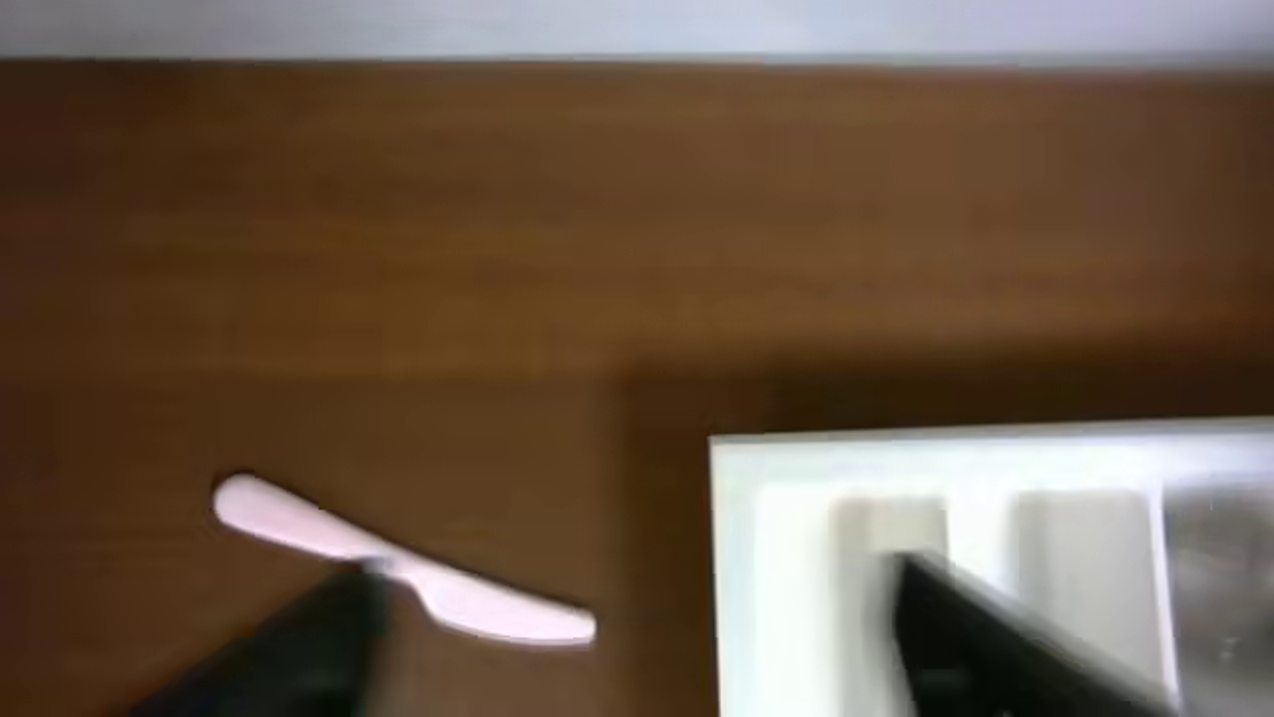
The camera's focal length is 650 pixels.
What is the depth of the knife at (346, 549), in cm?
29.2
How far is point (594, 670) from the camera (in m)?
0.29
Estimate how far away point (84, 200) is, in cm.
30.1
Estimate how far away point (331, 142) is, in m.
0.31
